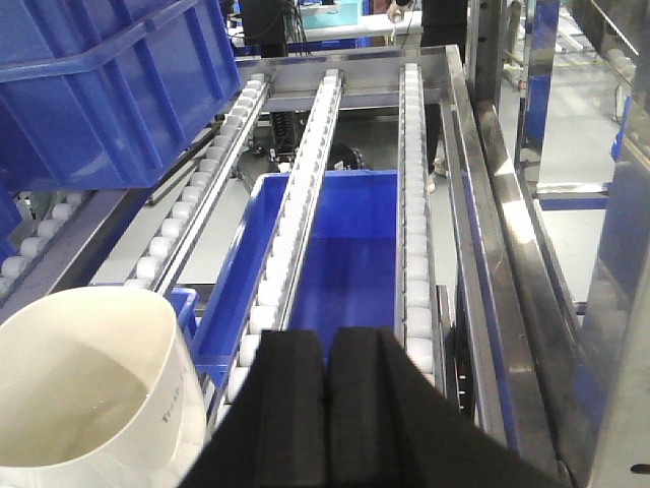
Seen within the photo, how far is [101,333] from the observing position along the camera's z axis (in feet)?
1.298

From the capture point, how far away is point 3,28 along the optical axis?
0.531 meters

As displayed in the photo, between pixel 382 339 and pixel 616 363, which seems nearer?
pixel 382 339

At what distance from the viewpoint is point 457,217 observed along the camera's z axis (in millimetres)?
565

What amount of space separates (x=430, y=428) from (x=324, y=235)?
1.009 metres

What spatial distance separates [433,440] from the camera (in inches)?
2.99

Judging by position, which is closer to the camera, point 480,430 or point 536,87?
point 480,430

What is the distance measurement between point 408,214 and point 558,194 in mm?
499

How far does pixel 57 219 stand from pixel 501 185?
555mm

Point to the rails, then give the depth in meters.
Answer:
(411, 204), 0.617 meters

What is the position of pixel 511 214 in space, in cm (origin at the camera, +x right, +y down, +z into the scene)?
(19.4, -1.6, 54.5)

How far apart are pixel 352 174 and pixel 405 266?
1.705 feet

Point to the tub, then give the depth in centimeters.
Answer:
[87, 391], 41.6 centimeters

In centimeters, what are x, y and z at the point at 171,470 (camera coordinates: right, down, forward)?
(-10.4, 15.9, 33.7)

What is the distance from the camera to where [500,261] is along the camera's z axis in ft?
1.583

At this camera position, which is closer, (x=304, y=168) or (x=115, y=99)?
(x=115, y=99)

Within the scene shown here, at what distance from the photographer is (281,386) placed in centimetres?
9.3

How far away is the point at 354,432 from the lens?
8.6cm

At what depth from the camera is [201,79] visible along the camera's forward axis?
739 mm
